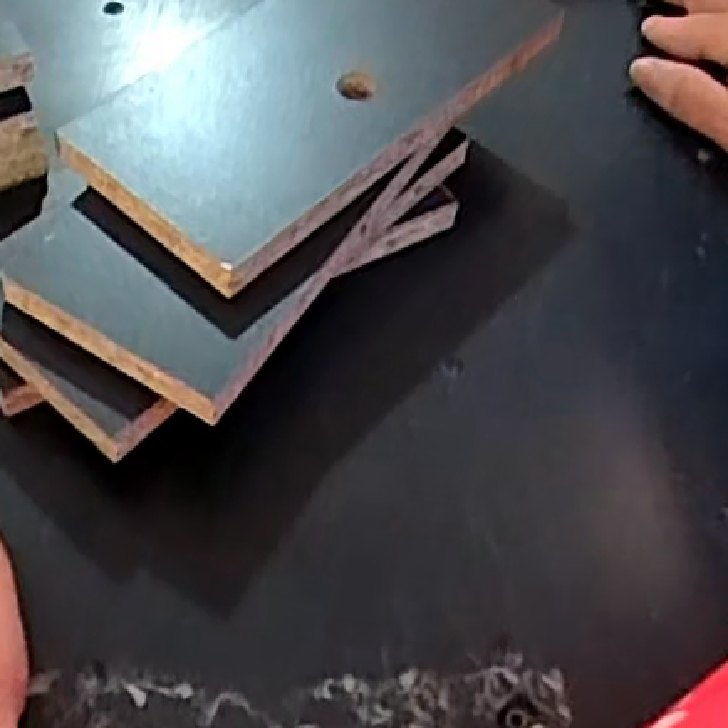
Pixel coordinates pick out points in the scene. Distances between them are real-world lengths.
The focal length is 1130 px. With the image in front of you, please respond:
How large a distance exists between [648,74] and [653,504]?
0.22 meters

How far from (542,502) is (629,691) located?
0.216 feet

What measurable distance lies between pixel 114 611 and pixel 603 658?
0.15 m

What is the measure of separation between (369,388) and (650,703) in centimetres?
15.5

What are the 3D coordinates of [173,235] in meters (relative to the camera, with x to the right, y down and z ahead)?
(-0.064, -0.043, 0.376)

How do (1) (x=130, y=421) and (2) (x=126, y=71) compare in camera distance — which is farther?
(2) (x=126, y=71)

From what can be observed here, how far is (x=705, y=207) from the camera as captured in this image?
0.49 metres

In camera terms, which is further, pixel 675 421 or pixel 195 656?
pixel 675 421

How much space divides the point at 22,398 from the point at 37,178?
9.7 cm

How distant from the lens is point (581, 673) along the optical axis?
1.211 feet

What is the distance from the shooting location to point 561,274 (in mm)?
460

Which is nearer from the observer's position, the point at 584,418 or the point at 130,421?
the point at 130,421

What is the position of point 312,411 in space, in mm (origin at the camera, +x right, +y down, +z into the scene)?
(-20, 18, 445)

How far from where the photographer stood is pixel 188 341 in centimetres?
36.7

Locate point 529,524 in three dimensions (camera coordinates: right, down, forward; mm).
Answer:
(55, 53, 398)

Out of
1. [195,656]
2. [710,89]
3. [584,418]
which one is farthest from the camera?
[710,89]

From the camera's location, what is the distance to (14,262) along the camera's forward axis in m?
0.38

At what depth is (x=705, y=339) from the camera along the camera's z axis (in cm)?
45.3

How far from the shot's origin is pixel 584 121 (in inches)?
19.99

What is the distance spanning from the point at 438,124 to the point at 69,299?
0.15 m

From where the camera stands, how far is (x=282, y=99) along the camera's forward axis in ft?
1.36

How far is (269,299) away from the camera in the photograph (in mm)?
376

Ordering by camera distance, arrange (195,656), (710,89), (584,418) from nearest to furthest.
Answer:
(195,656), (584,418), (710,89)
